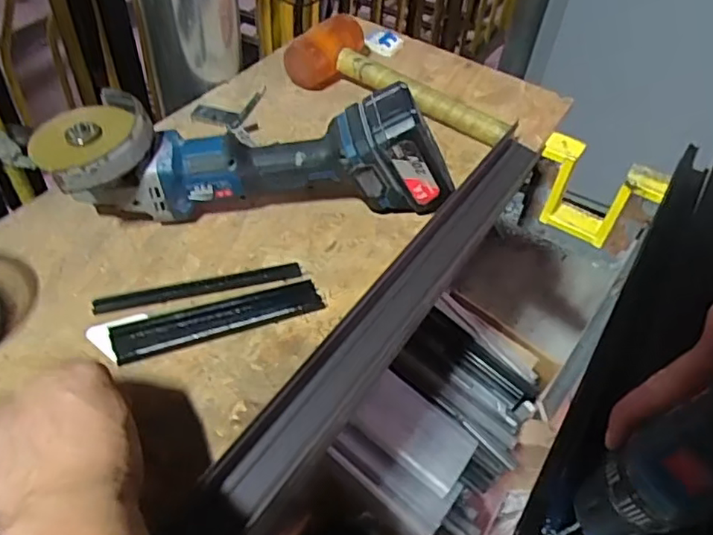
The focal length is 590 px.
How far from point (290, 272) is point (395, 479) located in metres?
0.43

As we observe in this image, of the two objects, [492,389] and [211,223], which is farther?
[492,389]

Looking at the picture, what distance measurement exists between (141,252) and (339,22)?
0.40 metres

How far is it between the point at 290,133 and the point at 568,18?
1.11m

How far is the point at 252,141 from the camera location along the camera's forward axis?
0.67 metres

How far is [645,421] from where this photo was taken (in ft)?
0.99

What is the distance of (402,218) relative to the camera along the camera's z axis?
0.60 m

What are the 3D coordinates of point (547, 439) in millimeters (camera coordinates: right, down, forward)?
(337, 303, 1035)

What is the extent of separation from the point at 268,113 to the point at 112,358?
356 millimetres

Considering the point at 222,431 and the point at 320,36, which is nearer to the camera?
the point at 222,431

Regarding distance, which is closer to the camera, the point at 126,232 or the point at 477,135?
the point at 126,232

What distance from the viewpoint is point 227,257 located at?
54.8cm

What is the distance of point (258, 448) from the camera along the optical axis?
41.7cm

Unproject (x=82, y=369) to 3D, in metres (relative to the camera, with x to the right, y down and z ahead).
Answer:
(-0.160, 0.060, 0.343)

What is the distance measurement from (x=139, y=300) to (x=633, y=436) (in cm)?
39.1

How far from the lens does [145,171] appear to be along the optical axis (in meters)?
0.52

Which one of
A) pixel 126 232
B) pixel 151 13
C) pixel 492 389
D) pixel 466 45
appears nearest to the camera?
pixel 126 232

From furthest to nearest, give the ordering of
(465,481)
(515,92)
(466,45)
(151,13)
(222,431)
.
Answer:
(466,45)
(465,481)
(515,92)
(151,13)
(222,431)

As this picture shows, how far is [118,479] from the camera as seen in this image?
0.30 metres

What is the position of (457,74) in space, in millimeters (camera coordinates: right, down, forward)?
(135, -260, 791)

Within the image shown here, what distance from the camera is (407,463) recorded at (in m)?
0.85

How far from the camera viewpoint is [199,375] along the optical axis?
0.46m

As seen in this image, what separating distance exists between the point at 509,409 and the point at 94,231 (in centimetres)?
67.6
